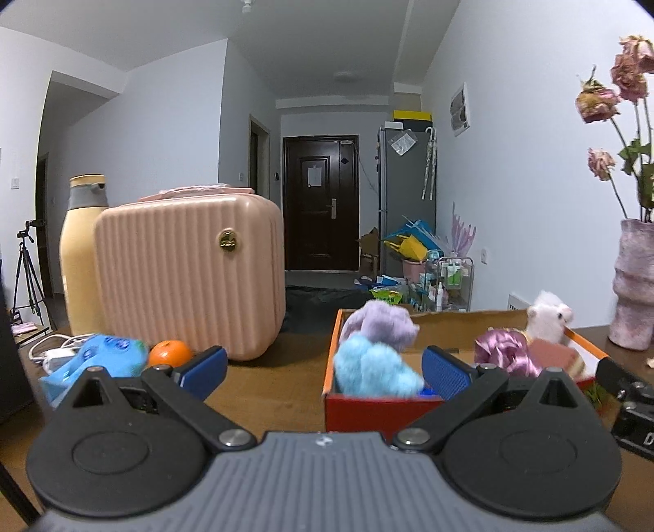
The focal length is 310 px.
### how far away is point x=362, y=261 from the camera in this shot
460.0 cm

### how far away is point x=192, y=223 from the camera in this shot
36.7 cm

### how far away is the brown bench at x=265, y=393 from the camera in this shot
34.6 cm

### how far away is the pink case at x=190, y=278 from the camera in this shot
38.3 cm

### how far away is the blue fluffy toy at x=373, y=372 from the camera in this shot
23.4 cm

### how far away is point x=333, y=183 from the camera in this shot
455.2 cm

